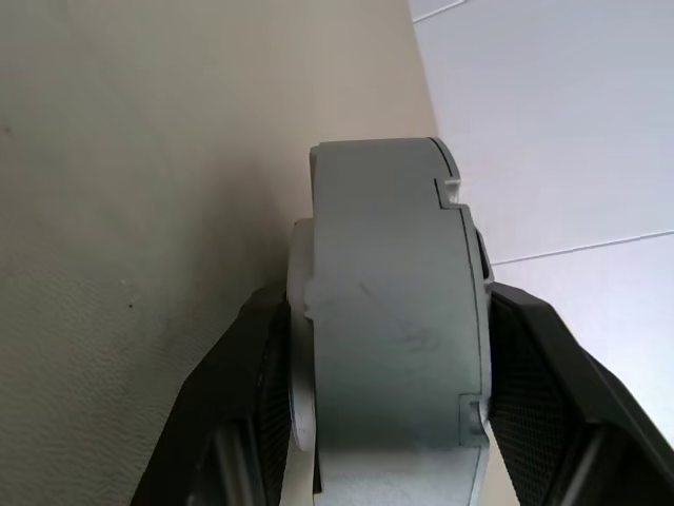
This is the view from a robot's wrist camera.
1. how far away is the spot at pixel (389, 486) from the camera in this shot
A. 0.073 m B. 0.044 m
A
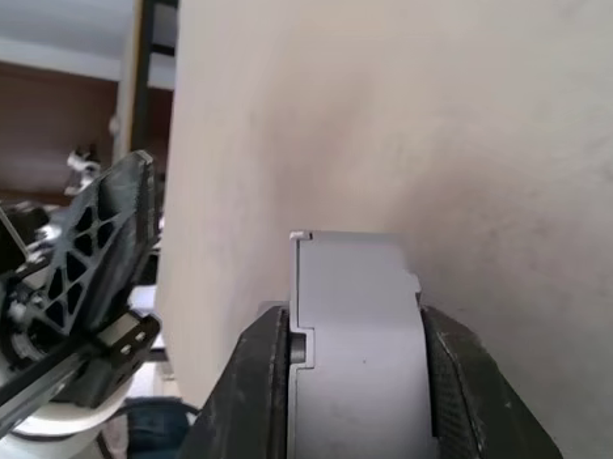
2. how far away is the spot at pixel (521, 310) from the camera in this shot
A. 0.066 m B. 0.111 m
B
